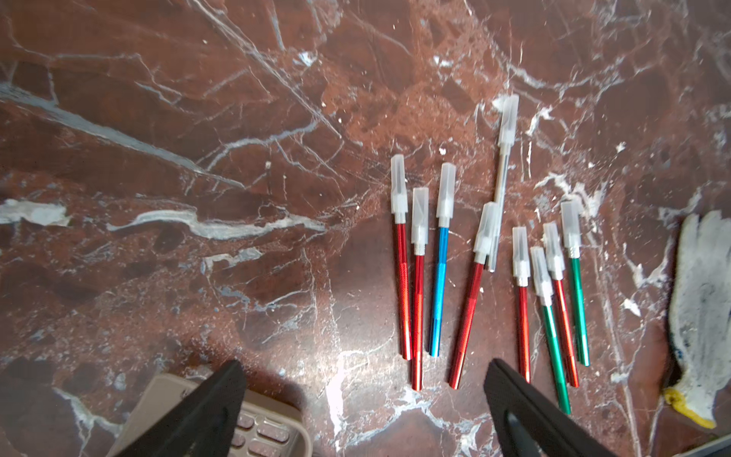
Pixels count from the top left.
Operator: With a dark bar growing down from the image's top, would the translucent white protective cap @ (446, 189) stay uncovered longer than the brown slotted scoop @ (286, 421)?
Robot: no
Operator: Reading the objects left to right like words in a sentence, does the translucent white protective cap @ (446, 189) come after or before the brown slotted scoop @ (286, 421)?
Robot: after
Operator: If the picture loses rows of pixels from its top, does the translucent white protective cap @ (446, 189) outlast the brown slotted scoop @ (286, 421)?
Robot: no
Operator: Scanning the photo from the right edge inward, does the brown slotted scoop @ (286, 421) show up earlier than the translucent white protective cap @ (446, 189)?
Robot: no
